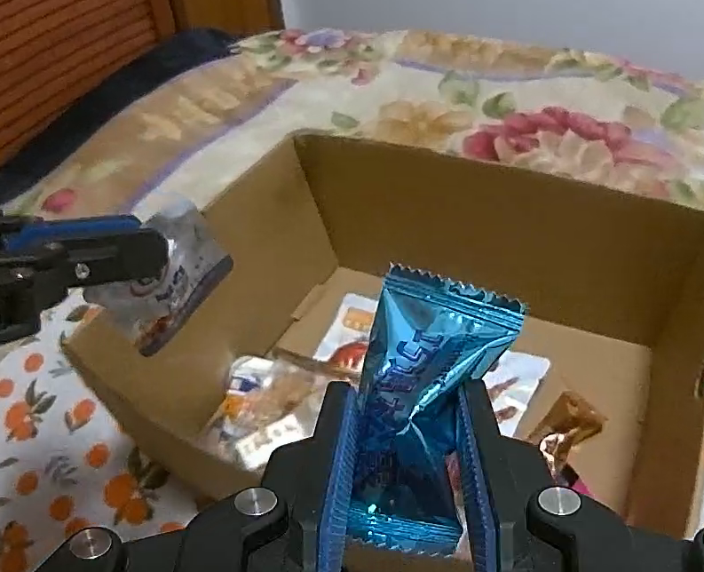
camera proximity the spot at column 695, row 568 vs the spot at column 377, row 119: spot at column 695, row 568
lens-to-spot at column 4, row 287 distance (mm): 127
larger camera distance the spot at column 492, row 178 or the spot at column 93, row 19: spot at column 93, row 19
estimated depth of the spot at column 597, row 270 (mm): 343
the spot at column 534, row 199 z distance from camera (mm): 336
